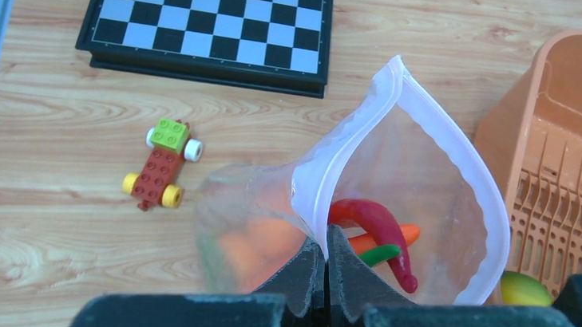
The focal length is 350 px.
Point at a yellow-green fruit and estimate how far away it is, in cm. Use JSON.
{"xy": [524, 292], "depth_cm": 37.0}
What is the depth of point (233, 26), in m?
0.466
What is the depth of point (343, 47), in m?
0.531
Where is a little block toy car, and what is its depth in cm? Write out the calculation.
Location: (148, 185)
Endpoints: (142, 209), (187, 123)
Size in the image = √((187 − 142)² + (209 − 123)²) = 97 px
True size ≈ 11.3 cm
Depth = focal length × true size / size in the image = 350 × 11.3 / 97 = 40.8 cm
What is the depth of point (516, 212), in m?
0.476
